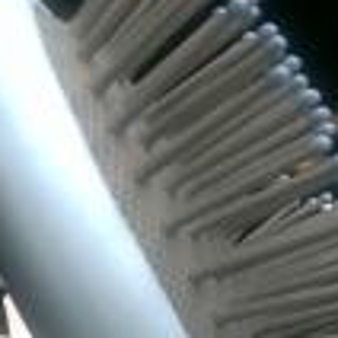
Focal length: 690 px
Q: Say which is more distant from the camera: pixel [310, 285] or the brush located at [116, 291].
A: pixel [310, 285]
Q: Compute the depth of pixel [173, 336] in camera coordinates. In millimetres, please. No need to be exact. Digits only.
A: 78
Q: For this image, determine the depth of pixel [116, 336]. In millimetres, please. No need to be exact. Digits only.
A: 76
